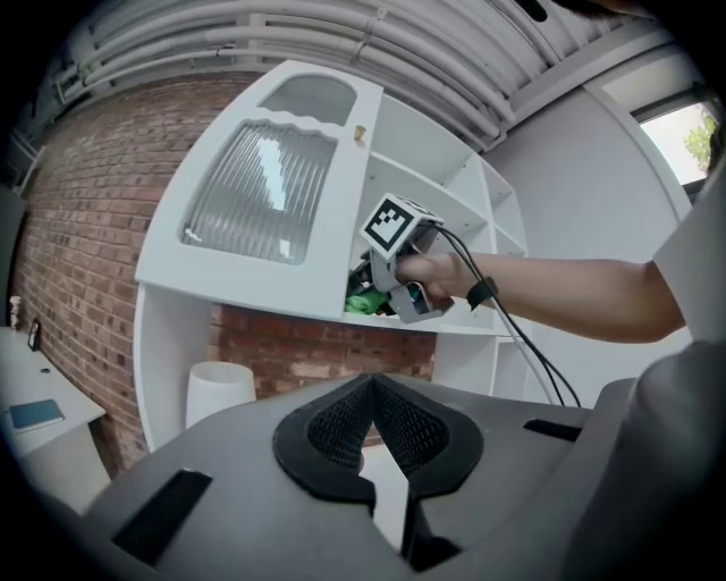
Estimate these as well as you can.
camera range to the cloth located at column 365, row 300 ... 0.261 m
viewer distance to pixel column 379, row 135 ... 0.481 m
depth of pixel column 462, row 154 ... 0.500 m
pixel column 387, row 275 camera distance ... 0.212 m
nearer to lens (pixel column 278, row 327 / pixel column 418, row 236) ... Pixel column 418, row 236
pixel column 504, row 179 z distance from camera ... 0.562 m
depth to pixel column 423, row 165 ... 0.580 m
